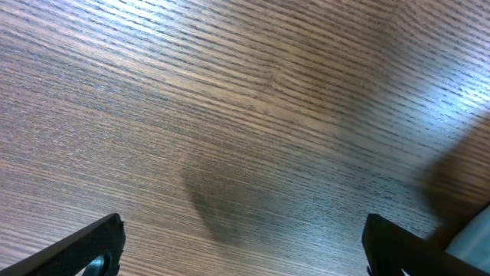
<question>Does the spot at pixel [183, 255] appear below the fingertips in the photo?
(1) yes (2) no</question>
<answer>(1) yes</answer>
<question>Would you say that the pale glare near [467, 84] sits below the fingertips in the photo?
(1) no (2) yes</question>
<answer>(1) no</answer>
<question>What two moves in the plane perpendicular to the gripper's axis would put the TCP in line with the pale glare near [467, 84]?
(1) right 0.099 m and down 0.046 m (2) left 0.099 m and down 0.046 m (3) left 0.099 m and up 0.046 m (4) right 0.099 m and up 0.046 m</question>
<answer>(4) right 0.099 m and up 0.046 m</answer>
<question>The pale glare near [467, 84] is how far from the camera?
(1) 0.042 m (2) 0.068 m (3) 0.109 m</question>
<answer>(3) 0.109 m</answer>
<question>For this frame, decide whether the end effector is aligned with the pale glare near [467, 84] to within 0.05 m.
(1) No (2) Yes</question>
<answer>(1) No</answer>
